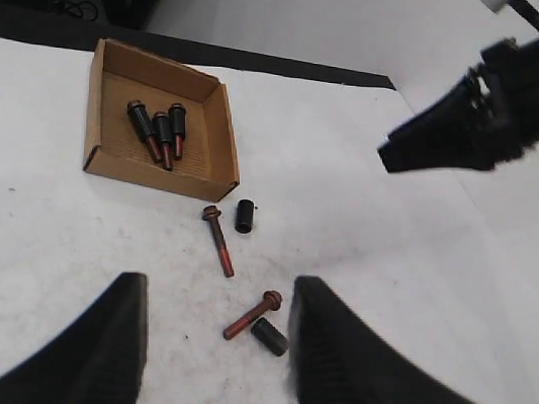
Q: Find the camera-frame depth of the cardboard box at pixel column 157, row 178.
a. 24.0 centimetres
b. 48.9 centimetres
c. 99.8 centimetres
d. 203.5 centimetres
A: b
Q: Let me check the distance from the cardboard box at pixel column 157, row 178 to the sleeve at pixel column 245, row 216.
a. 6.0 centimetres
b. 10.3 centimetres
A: b
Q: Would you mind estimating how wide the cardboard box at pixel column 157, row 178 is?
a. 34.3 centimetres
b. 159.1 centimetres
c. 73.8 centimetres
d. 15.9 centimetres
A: d
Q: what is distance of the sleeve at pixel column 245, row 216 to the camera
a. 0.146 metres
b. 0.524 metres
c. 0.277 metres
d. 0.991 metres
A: b
